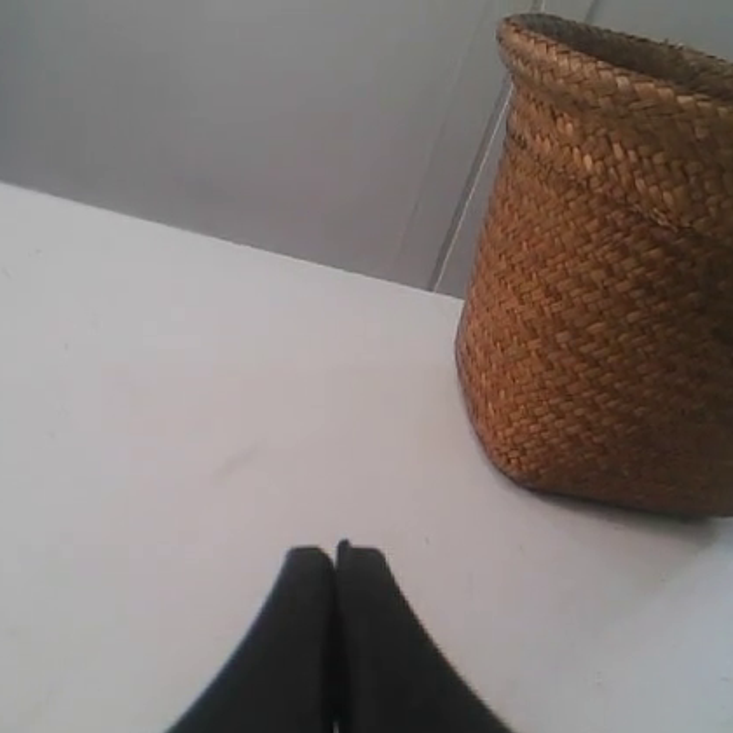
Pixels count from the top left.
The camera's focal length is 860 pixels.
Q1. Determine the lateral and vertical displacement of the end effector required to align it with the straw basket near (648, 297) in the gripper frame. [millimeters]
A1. The sideways and vertical offset from the gripper's axis to the straw basket near (648, 297) is 157 millimeters right and 38 millimeters down.

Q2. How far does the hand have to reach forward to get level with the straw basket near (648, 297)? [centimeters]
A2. The gripper's remaining advance to be level with the straw basket near (648, 297) is 30.5 centimeters.

